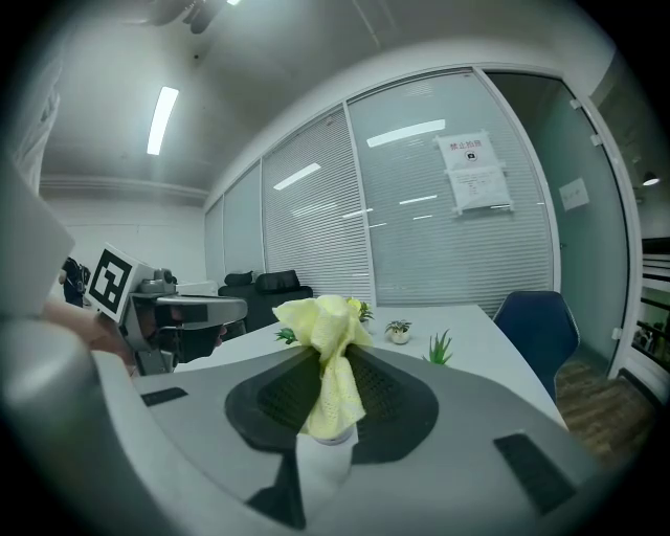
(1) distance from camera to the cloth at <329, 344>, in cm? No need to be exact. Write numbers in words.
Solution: Nine centimetres.
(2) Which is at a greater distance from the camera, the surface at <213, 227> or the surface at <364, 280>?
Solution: The surface at <213, 227>.
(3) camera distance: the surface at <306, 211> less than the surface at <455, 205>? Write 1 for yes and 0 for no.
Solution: 0
